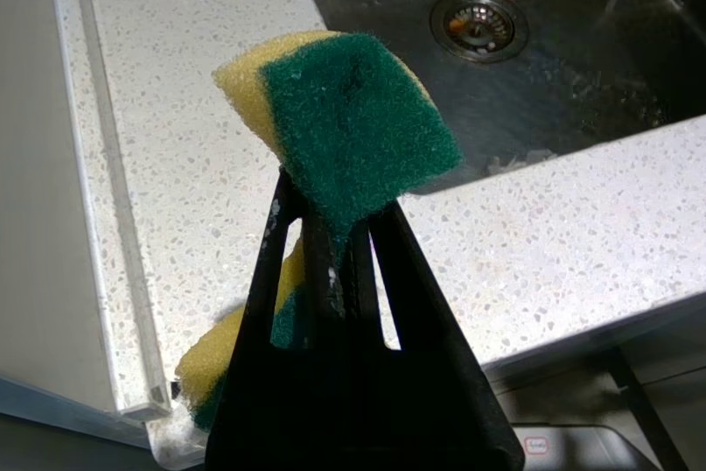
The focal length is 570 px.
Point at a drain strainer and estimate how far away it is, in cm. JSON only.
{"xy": [478, 24], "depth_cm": 66.9}
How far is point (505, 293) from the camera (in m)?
0.301
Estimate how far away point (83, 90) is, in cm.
30.4
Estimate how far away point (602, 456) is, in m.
0.823
